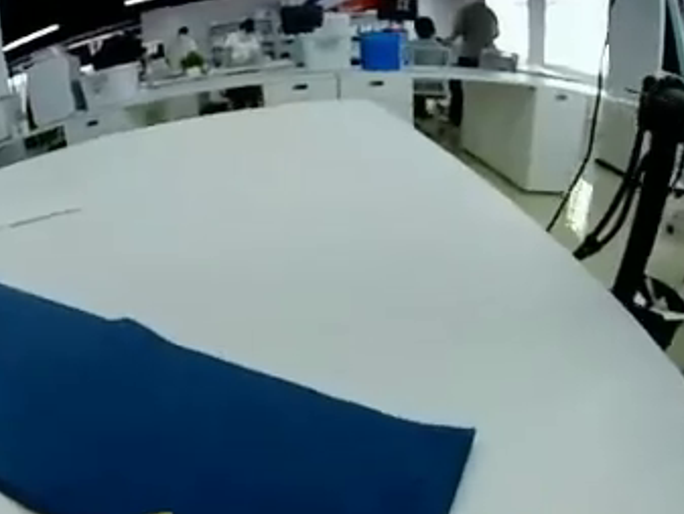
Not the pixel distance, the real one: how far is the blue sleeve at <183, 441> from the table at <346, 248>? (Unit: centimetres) approx. 18.9cm
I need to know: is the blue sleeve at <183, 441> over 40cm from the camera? nope
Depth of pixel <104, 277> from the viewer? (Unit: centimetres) approx. 29.2cm
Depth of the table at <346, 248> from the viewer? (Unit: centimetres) approx. 31.1cm
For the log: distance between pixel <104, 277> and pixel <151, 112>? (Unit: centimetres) approx. 269.0cm
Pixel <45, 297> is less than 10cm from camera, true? nope
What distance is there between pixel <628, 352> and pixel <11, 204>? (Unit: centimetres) approx. 77.6cm
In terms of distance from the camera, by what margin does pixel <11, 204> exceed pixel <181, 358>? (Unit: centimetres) approx. 33.5cm
